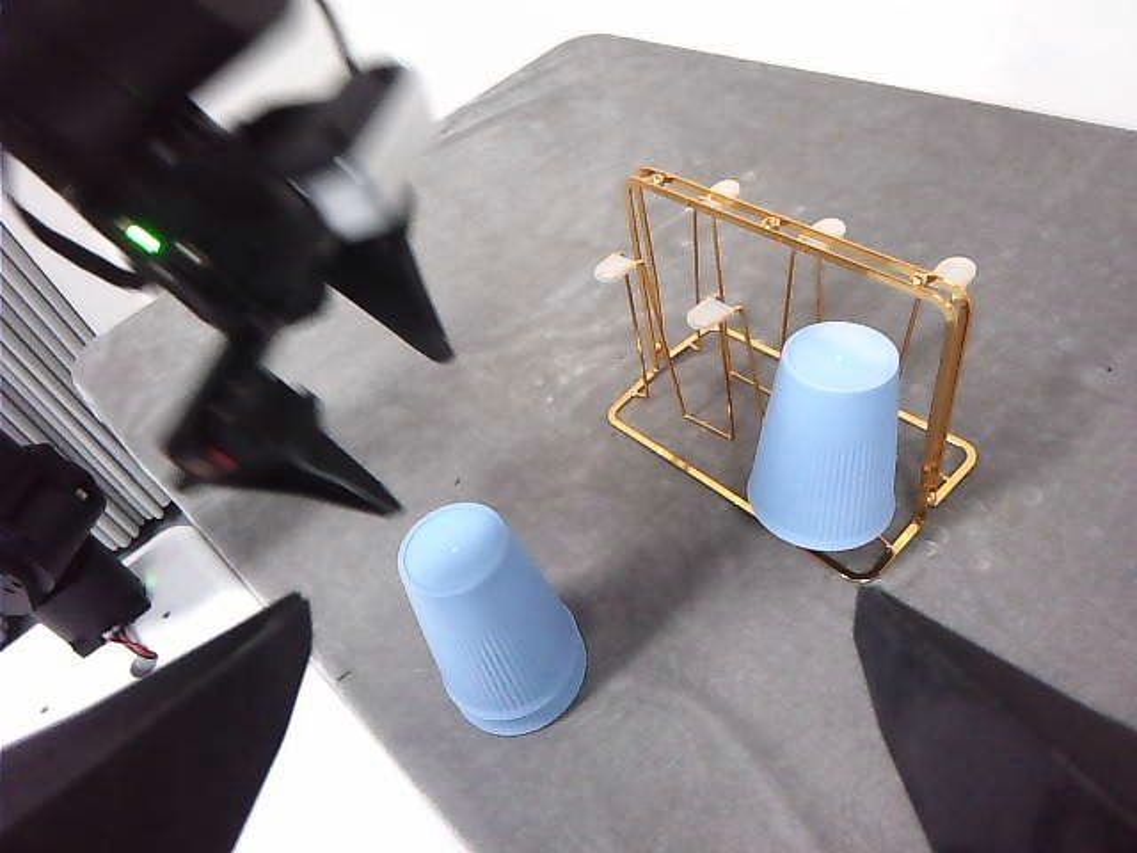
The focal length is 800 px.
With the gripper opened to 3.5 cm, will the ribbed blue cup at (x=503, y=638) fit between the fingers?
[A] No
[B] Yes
[A] No
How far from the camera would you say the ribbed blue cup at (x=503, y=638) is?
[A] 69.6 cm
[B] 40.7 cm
[B] 40.7 cm
